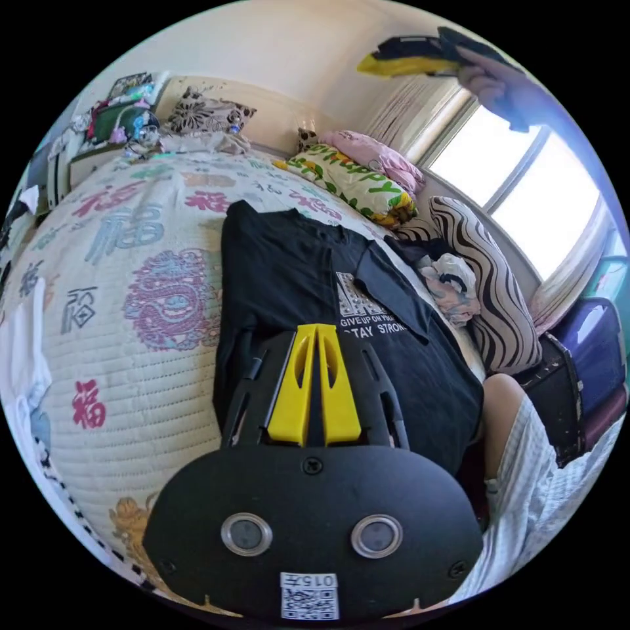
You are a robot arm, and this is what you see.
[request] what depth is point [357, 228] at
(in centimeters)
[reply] 77.3 cm
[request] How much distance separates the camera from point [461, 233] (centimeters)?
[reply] 79.0 cm
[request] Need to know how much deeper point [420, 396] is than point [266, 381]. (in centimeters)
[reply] 23.1 cm
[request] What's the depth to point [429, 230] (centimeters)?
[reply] 106.8 cm
